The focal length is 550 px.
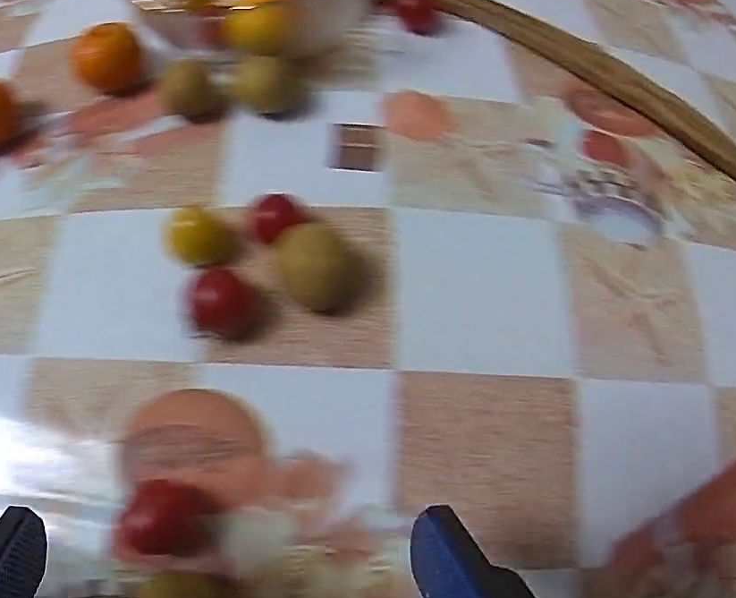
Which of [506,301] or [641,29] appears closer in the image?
[506,301]

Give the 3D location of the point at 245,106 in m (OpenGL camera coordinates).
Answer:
(-0.050, 0.086, -0.230)

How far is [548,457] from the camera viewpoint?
17.3cm

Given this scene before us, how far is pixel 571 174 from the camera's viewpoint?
0.225 metres

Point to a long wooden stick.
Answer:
[669,112]

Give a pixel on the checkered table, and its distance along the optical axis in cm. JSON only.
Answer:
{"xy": [491, 296], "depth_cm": 19.6}

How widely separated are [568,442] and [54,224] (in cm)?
21.5

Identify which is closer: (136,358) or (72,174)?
(136,358)

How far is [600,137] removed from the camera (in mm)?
237

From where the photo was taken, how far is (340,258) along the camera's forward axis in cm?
17.8

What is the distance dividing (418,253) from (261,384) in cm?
7.4

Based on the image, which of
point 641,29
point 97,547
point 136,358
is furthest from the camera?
point 641,29

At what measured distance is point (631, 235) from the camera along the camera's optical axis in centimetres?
21.4

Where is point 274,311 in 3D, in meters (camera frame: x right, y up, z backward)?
(-0.032, -0.004, -0.188)

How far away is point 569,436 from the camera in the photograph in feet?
0.580

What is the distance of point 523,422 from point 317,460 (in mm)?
71

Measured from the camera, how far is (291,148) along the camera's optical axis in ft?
0.724

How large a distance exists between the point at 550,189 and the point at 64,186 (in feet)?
0.676

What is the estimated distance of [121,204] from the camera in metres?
0.205
